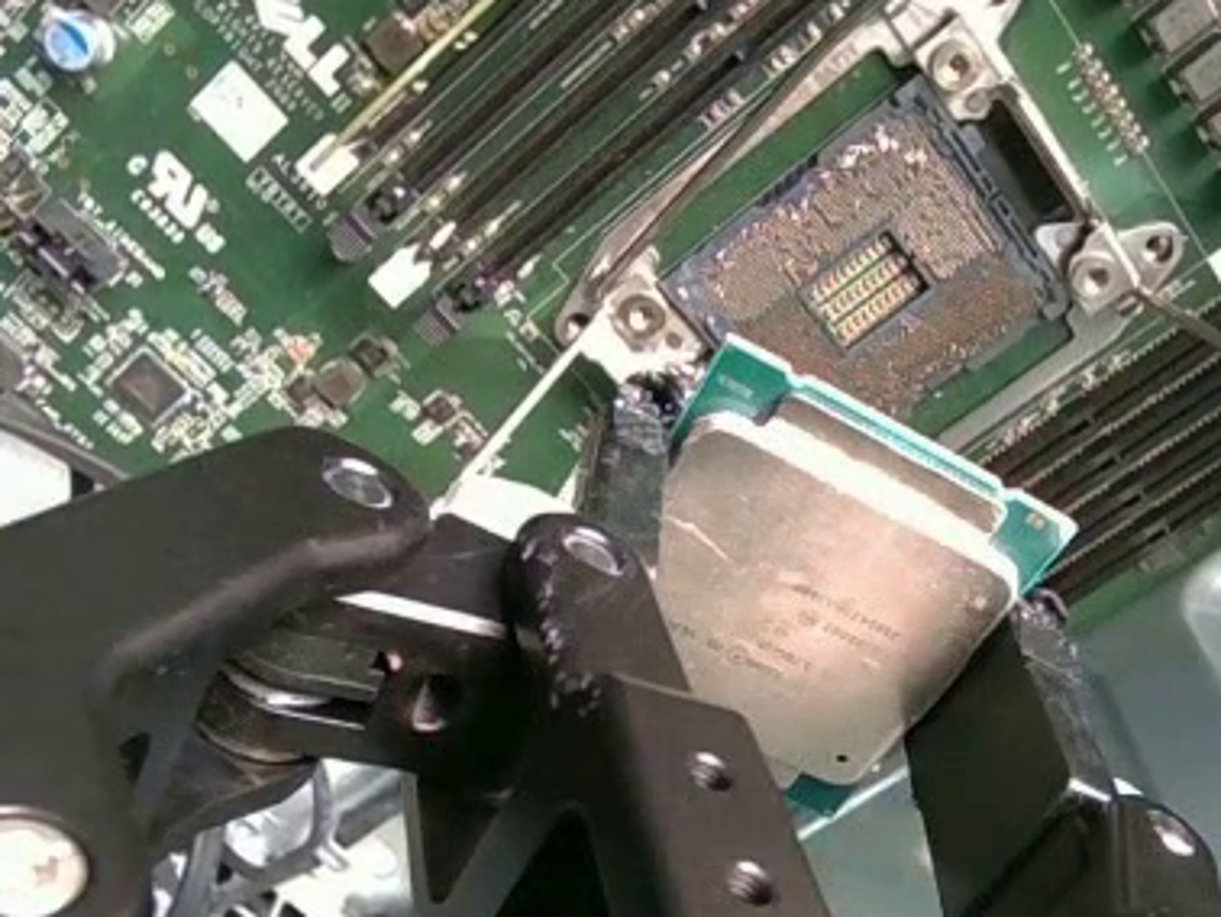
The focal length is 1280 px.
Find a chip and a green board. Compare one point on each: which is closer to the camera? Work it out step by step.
Chip: at (815, 595), depth ~ 14.9 cm
Green board: at (188, 101), depth ~ 22.4 cm
Depths: 14.9 < 22.4
Answer: chip
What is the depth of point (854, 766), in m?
0.160
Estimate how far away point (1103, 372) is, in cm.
24.9
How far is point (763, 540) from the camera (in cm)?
14.7
